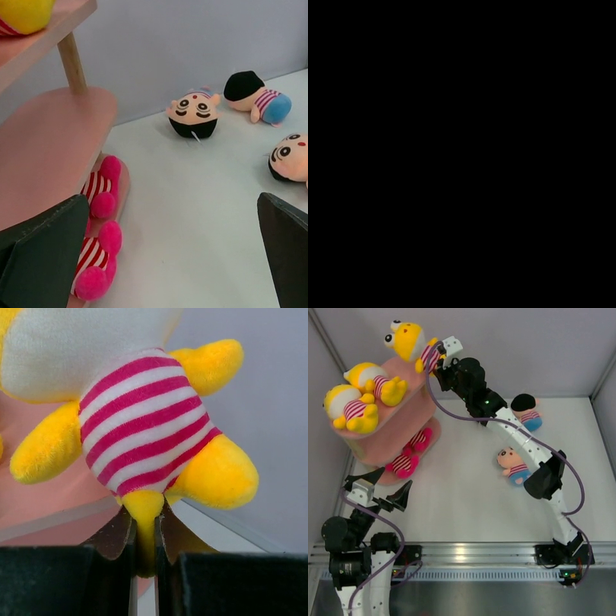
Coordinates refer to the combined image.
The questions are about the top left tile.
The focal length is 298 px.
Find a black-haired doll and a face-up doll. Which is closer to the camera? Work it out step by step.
Black-haired doll: pixel (253, 98), depth ≈ 76.6 cm
Face-up doll: pixel (192, 115), depth ≈ 68.6 cm
Comparison: 68.6 < 76.6
Answer: face-up doll
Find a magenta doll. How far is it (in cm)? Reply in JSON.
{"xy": [99, 197], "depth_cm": 48.1}
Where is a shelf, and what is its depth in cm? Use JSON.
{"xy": [21, 155], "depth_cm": 40.7}
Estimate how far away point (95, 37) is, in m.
0.671
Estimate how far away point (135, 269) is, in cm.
47.9
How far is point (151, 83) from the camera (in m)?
0.801
